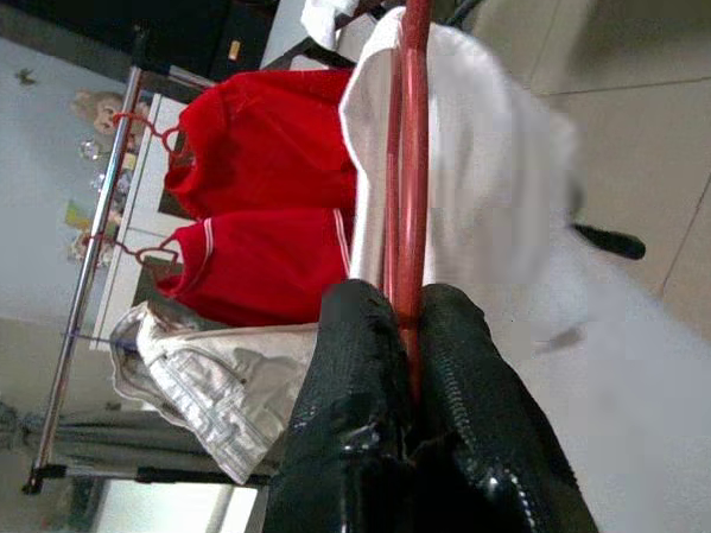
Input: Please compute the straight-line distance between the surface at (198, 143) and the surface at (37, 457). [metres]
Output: 0.596 m
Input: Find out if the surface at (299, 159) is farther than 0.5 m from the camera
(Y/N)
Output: Y
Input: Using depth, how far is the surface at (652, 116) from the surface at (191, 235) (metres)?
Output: 0.840 m
